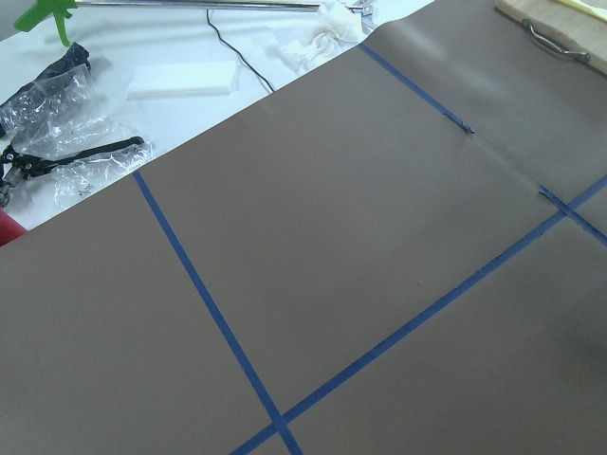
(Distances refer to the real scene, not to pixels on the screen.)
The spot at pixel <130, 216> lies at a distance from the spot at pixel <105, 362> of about 19 cm.
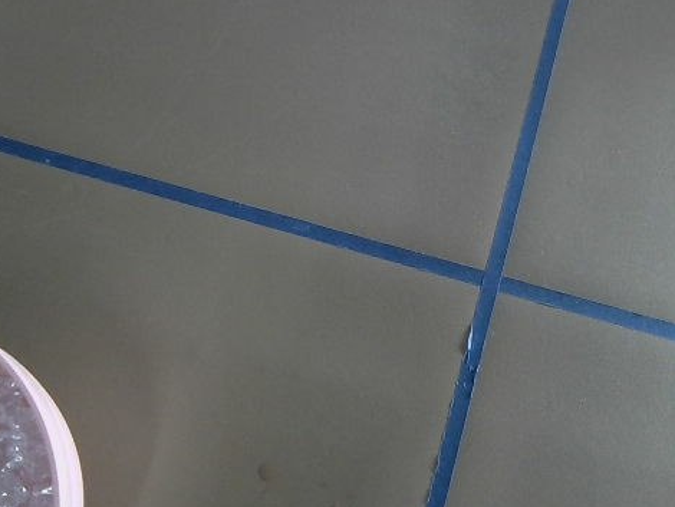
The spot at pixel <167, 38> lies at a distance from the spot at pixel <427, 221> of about 22 cm.
